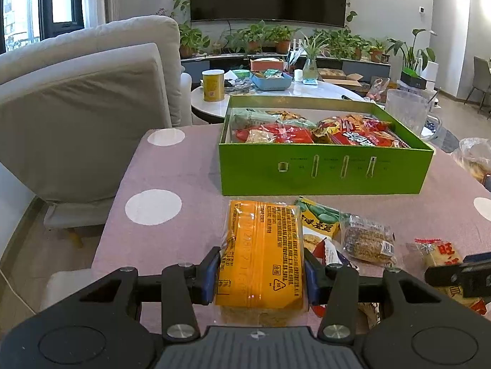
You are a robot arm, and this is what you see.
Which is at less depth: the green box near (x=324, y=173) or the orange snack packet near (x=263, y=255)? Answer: orange snack packet
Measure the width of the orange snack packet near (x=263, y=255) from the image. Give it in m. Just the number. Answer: 0.041
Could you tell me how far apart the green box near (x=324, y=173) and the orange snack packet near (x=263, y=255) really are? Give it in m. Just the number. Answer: 0.210
